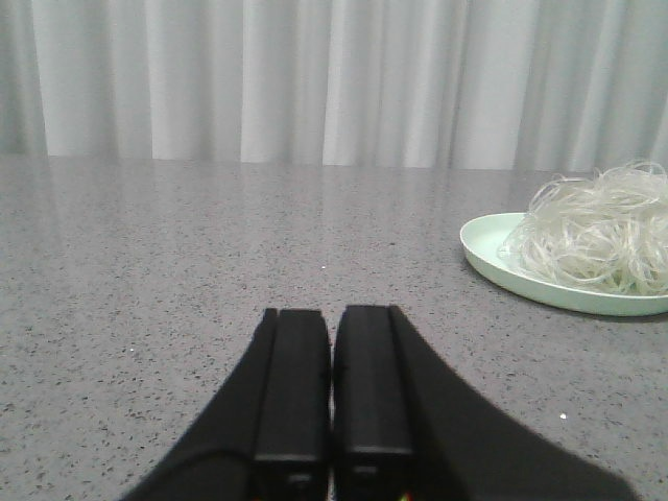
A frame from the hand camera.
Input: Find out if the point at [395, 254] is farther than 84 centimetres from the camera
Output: No
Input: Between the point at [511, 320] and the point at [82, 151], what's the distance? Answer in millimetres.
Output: About 689 millimetres
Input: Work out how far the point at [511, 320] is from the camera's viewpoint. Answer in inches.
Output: About 13.6 inches
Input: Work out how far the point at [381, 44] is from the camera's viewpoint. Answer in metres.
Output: About 0.756 metres
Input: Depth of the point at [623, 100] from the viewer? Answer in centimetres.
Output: About 80.5 centimetres
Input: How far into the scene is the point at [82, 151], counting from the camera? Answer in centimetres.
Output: About 78.3 centimetres
